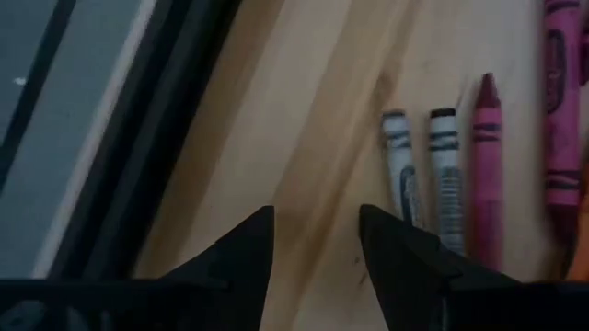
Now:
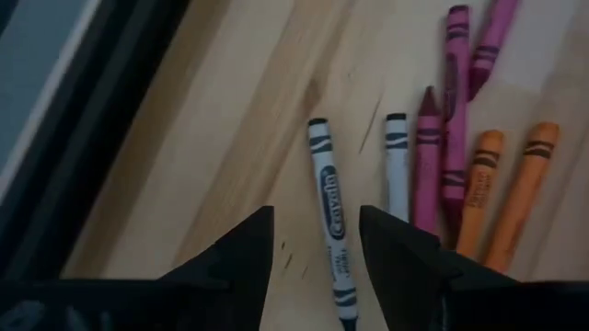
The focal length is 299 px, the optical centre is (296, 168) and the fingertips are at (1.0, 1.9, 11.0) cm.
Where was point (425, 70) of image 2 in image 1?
[519, 53]
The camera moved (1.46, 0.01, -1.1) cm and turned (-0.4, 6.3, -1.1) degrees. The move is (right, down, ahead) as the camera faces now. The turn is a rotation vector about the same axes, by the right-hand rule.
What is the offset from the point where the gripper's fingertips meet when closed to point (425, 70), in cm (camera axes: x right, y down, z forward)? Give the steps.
Same point in image 1: (519, 53)
Lens distortion: small
With the camera's turn undone = (519, 53) rotated by (0.4, -6.3, 1.1) degrees = (474, 63)
Parallax in x = 474 - 425 = 49 px
Pixels from centre = 474 - 296 = 178 px
Depth = (focal length · move right - pixels from centre · move ahead) / parallax = (299 · 1.46 - 178 · (-1.1)) / 49 = (436.54 - (-195.8)) / 49 = 632.34 / 49 = 12.9 cm
Right of the camera = (x - centre x) · depth / focal length = (425 - 296) · 12.9 / 299 = 5.6 cm
Down from the camera = (y - centre y) · depth / focal length = (70 - 168) · 12.9 / 299 = -4.2 cm
From the fingertips = (right, down, depth) - fingertips = (5.6, -4.2, 12.9) - (1.0, 1.9, 11.0) = (4.6, -6.1, 1.9) cm
Between the fingers? no
